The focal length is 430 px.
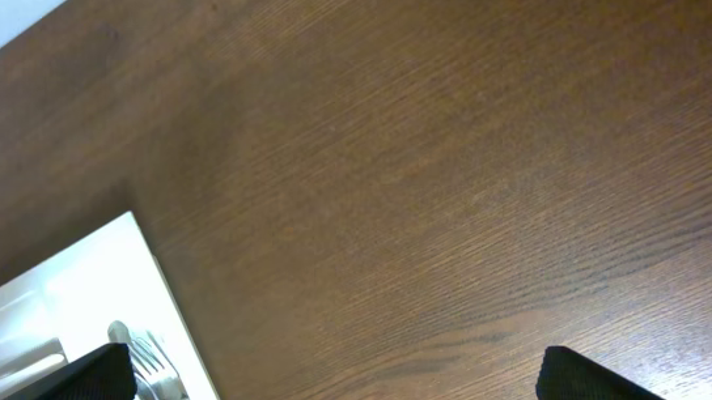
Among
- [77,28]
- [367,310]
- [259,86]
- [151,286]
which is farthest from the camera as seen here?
[77,28]

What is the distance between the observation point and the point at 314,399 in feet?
1.036

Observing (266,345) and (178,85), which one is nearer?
(266,345)

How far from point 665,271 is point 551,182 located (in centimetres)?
9.2

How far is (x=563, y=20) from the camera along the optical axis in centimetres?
31.1

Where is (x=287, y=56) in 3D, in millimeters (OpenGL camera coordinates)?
(-55, 114, -337)

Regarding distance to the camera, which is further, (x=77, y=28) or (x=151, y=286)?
(x=77, y=28)

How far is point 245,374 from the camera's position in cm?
32.4

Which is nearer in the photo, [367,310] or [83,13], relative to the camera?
[367,310]

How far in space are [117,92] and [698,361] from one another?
0.478 meters

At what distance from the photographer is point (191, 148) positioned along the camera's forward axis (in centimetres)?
34.3

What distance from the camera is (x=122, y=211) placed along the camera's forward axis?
0.348m

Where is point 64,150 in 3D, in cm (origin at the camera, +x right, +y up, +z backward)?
(-25.7, 4.3, -35.9)

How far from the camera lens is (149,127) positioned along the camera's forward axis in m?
0.349

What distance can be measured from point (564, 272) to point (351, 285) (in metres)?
0.149

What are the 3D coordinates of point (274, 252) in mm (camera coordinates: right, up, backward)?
(-64, -41, -327)

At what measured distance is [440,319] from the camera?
1.010 feet

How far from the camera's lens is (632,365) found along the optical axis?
11.40 inches

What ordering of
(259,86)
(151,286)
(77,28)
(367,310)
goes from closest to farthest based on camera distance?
1. (151,286)
2. (367,310)
3. (259,86)
4. (77,28)

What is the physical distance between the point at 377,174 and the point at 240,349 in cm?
17.4

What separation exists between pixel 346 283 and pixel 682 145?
0.247 metres

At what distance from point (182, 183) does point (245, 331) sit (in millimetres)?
130

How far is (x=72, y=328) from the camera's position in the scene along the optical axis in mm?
325
